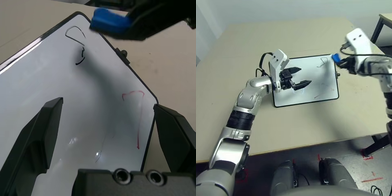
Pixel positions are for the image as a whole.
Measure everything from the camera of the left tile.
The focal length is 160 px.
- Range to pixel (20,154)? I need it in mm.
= 68
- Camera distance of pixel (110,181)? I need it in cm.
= 5.6
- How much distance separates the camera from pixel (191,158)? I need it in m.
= 0.081
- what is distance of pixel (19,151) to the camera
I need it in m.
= 0.070
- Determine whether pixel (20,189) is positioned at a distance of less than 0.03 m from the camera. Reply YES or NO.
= NO
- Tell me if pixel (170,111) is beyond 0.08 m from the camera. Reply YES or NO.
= YES
